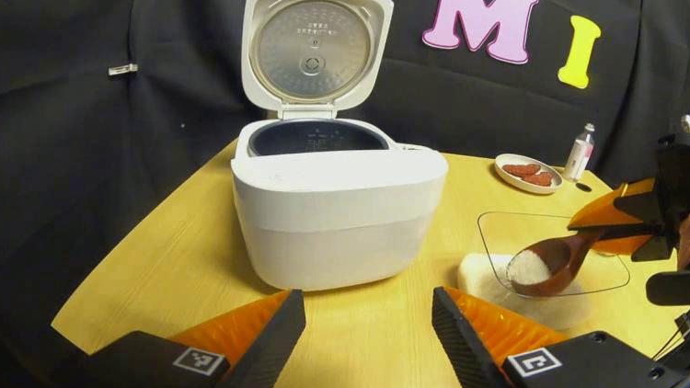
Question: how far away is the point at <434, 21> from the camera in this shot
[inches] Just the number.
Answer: 26.4

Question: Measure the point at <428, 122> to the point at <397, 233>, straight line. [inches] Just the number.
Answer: 24.9

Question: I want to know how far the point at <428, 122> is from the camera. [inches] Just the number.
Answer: 33.3

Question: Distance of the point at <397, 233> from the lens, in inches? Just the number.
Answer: 12.7

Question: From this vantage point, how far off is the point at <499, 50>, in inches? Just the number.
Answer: 27.5

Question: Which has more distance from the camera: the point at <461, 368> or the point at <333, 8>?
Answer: point at <333, 8>

